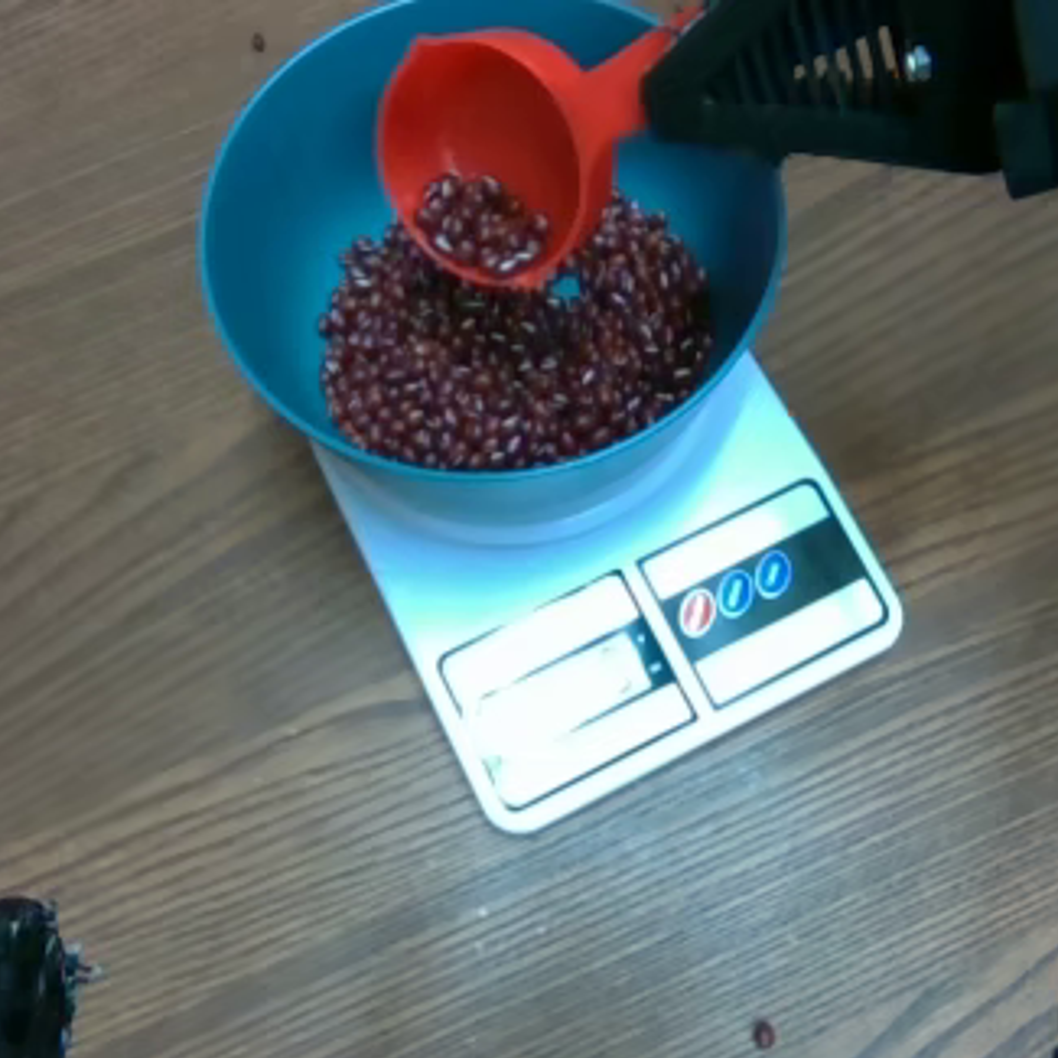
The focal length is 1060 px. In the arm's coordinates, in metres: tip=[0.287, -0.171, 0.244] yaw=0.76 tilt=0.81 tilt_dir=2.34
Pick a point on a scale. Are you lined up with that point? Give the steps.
Scale: at (646, 652)
Where the gripper would land if lowered straight down: (585, 976)
Gap right in the image ≈ 0.019 m
Gap up in the image ≈ 0.100 m
Image right, in the arm's axes = (cos(yaw), sin(yaw)) = (cos(0.76), sin(0.76)) = (0.725, 0.689)
Image up, in the arm's axes = (-sin(yaw), cos(yaw)) = (-0.689, 0.725)
Move = gap right × image right + gap up × image up = 0.019 × (0.725, 0.689) + 0.100 × (-0.689, 0.725) = (-0.055, 0.086) m
Goal = tip + move = (0.287, -0.171) + (-0.055, 0.086) = (0.232, -0.085) m
Distance to move = √((-0.055)² + 0.086²) = 0.102 m
Lined up (within 0.02 m)? 0.102 ≥ 0.02, so no
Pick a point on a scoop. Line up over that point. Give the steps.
Scoop: at (483, 148)
Where the gripper would land if lowered straight down: (585, 976)
Gap right in the image ≈ -0.029 m
Gap up in the image ≈ 0.209 m
Image right, in the arm's axes = (cos(yaw), sin(yaw)) = (cos(0.76), sin(0.76)) = (0.725, 0.689)
Image up, in the arm's axes = (-sin(yaw), cos(yaw)) = (-0.689, 0.725)
Move = gap right × image right + gap up × image up = -0.029 × (0.725, 0.689) + 0.209 × (-0.689, 0.725) = (-0.165, 0.132) m
Goal = tip + move = (0.287, -0.171) + (-0.165, 0.132) = (0.122, -0.039) m
Distance to move = √((-0.165)² + 0.132²) = 0.211 m
Lined up already (within 0.02 m)? 0.211 ≥ 0.02, so no
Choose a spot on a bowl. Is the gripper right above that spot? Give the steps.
Bowl: at (262, 196)
Where the gripper would land if lowered straight down: (585, 976)
Gap right in the image ≈ -0.102 m
Gap up in the image ≈ 0.224 m
Image right, in the arm's axes = (cos(yaw), sin(yaw)) = (cos(0.76), sin(0.76)) = (0.725, 0.689)
Image up, in the arm's axes = (-sin(yaw), cos(yaw)) = (-0.689, 0.725)
Move = gap right × image right + gap up × image up = -0.102 × (0.725, 0.689) + 0.224 × (-0.689, 0.725) = (-0.228, 0.092) m
Goal = tip + move = (0.287, -0.171) + (-0.228, 0.092) = (0.059, -0.079) m
Distance to move = √((-0.228)² + 0.092²) = 0.246 m
Lined up (within 0.02 m)? 0.246 ≥ 0.02, so no
